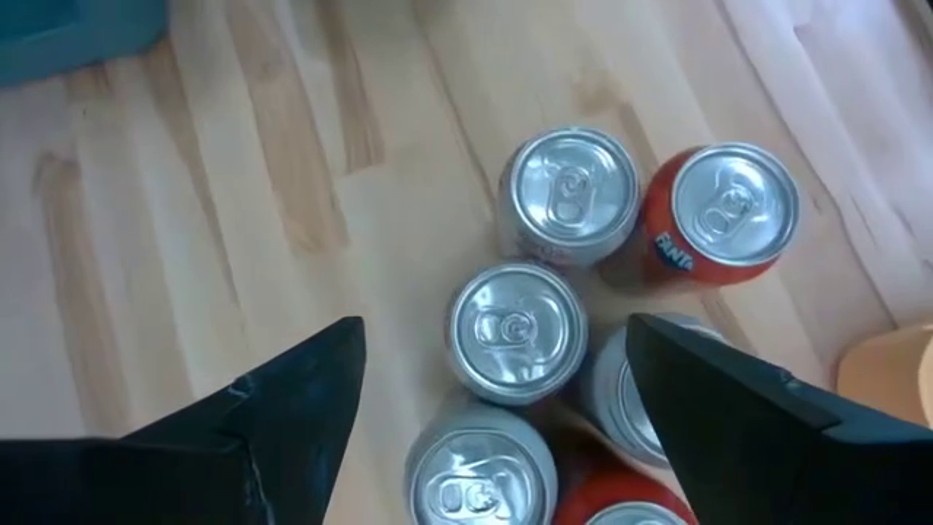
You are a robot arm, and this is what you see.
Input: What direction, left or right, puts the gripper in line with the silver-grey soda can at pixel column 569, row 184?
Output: right
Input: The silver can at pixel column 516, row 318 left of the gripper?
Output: No.
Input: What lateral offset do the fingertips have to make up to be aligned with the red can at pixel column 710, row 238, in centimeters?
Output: 9.3 to the right
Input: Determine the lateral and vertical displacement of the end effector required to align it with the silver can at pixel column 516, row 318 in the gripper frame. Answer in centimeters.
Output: 1.1 to the right, then 3.6 down
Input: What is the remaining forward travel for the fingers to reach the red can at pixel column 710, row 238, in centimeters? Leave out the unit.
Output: 9.3
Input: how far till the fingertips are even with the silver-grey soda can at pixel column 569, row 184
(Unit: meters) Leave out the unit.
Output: 0.107
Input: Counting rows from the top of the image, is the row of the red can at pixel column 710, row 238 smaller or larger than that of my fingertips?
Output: Smaller.
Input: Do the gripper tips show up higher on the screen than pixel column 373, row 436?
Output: Yes.
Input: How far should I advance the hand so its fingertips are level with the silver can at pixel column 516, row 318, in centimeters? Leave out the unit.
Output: 8.0
